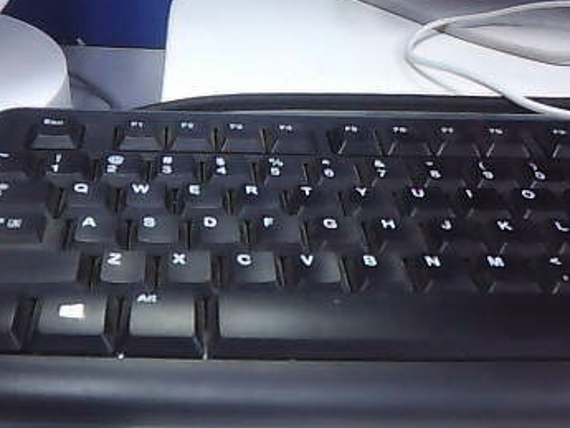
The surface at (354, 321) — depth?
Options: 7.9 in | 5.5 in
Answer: 7.9 in
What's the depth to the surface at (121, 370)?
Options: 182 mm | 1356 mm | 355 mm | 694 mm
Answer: 182 mm
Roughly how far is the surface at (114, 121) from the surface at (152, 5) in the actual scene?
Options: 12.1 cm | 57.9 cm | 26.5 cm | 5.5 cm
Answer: 26.5 cm
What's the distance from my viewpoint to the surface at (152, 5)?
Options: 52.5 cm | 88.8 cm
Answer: 52.5 cm
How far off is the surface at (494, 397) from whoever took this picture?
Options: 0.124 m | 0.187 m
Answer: 0.187 m
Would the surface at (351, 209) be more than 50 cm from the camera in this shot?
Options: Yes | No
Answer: No
